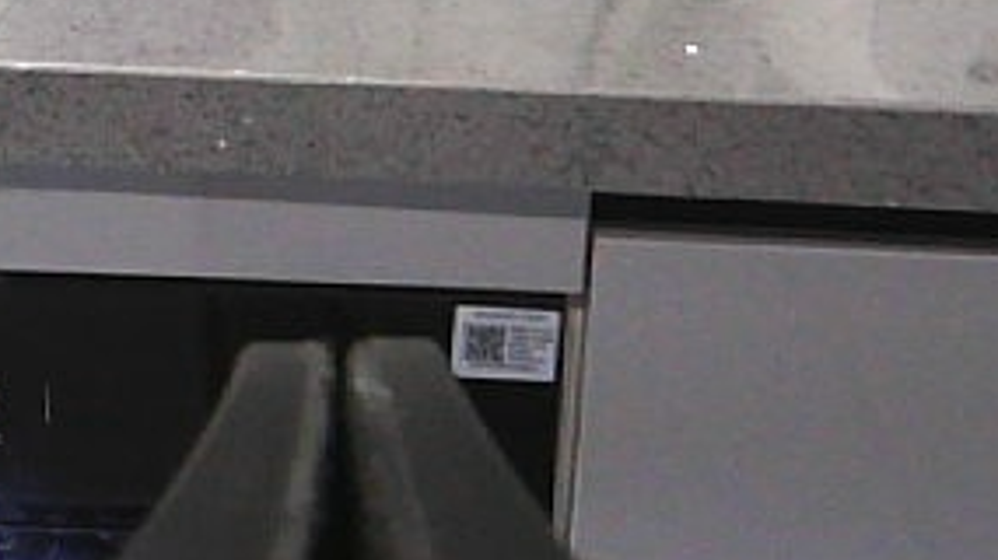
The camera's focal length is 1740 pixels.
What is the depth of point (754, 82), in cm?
63.1
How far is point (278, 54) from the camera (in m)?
0.642
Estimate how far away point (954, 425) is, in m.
0.660
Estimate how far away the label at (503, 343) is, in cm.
66.3
